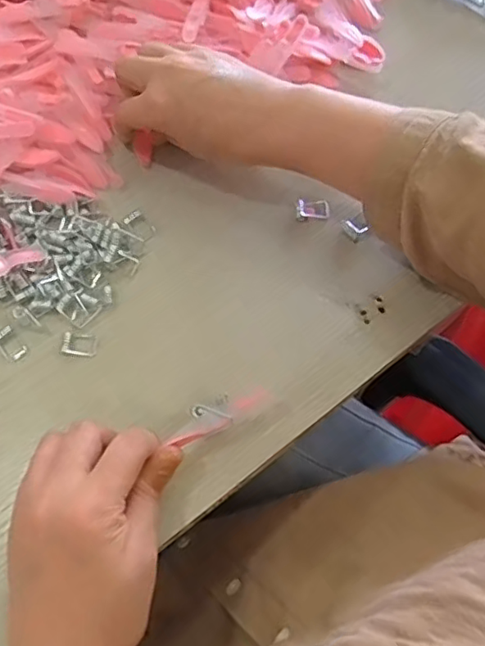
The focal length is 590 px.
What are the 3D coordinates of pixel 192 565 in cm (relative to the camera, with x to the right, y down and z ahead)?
(-3.6, 17.1, 42.8)

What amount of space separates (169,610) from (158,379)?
17.3cm

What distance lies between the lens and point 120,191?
1.384 feet

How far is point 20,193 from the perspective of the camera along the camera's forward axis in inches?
16.02

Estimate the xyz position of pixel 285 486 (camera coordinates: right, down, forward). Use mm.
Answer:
(30, 114, 424)

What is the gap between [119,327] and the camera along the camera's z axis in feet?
1.24

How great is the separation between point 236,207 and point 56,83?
0.18 m

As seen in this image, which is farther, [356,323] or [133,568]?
[356,323]

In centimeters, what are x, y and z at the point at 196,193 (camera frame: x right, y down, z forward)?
(-3.3, -9.2, 41.5)

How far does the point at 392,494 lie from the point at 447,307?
11.7 cm

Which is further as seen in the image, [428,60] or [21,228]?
[428,60]

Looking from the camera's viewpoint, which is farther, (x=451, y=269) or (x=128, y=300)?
(x=128, y=300)

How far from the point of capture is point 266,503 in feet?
1.39

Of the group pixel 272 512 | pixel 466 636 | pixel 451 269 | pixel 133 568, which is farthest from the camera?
pixel 272 512

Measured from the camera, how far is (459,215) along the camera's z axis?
30.7 centimetres

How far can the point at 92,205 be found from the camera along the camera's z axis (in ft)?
1.35

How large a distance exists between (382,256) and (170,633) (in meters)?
0.29

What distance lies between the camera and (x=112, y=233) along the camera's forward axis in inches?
15.65

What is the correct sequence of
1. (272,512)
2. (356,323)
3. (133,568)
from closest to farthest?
(133,568)
(356,323)
(272,512)

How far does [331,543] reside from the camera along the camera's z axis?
0.36 meters

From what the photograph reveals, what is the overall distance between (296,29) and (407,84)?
13.9 cm

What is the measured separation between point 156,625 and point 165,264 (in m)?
0.25

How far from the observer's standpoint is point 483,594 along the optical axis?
21.9 cm
